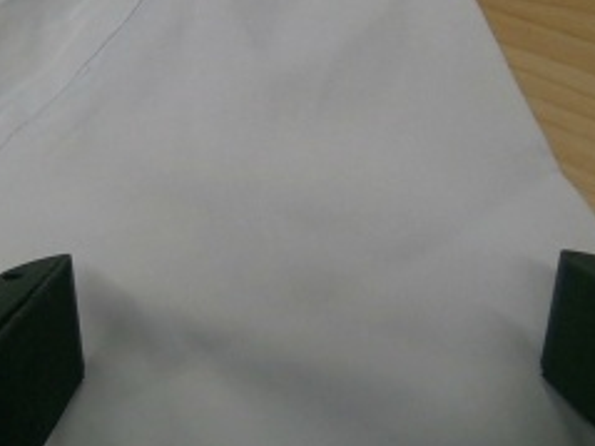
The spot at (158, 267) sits 10.7 centimeters from the camera.
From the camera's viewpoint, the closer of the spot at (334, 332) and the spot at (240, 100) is the spot at (334, 332).
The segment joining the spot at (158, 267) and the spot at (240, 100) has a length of 4.5 centimeters.
